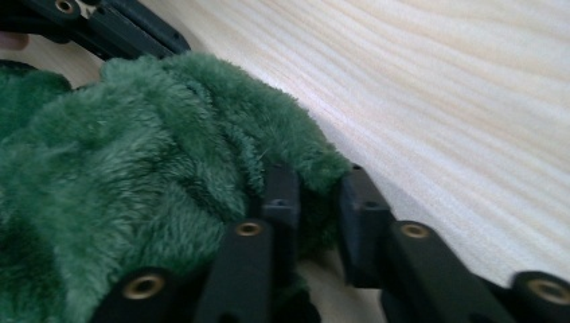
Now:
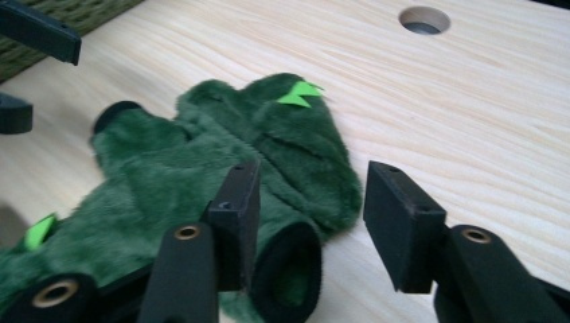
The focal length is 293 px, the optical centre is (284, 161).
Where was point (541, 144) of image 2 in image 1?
out of view
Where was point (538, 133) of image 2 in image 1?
out of view
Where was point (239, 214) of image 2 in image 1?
on the gripper
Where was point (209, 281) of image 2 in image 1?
on the gripper
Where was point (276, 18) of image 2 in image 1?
out of view
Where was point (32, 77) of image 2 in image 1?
out of view
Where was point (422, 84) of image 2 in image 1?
out of view
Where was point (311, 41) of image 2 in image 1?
out of view
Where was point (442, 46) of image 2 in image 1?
out of view
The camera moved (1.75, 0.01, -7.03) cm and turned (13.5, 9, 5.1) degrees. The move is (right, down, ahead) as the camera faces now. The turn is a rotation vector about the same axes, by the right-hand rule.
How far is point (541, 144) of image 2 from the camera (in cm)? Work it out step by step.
In image 1: out of view, so can't triangulate
Estimated depth: about 20.7 cm
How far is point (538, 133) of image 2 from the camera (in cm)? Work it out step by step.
In image 1: out of view, so can't triangulate
Estimated depth: about 21.2 cm
